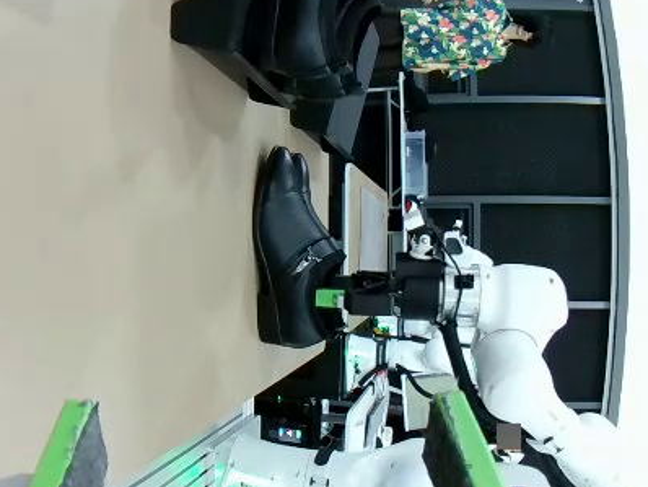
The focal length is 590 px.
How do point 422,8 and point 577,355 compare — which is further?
point 577,355

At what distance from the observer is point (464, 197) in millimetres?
4884

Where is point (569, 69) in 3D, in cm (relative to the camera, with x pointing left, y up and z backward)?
(-209.7, 146.1, -457.9)

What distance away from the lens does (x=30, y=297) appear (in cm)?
34.1

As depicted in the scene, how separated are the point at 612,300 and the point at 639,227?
0.66 metres

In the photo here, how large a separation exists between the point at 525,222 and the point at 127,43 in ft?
15.36

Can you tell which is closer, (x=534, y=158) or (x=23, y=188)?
(x=23, y=188)

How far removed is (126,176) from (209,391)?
0.899 feet

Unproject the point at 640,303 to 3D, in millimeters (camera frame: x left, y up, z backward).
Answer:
(-2485, -460, -4156)

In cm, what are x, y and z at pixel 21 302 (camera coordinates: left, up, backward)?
(18.7, -3.7, -33.3)

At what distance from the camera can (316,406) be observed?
2.11 metres

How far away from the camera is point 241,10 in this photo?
0.52 m

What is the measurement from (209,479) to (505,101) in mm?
4479

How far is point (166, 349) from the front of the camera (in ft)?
1.73

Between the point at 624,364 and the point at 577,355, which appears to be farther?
the point at 577,355

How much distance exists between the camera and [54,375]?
363mm

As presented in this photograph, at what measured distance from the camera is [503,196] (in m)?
4.79

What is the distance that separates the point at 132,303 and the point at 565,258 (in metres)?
4.72

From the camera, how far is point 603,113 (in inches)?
177.79

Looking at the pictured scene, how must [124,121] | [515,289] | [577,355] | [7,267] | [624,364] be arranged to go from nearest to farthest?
[7,267] → [124,121] → [515,289] → [624,364] → [577,355]

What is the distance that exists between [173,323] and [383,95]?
15.103 feet

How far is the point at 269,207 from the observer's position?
0.76 m

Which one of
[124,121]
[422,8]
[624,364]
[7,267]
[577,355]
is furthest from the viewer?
[577,355]
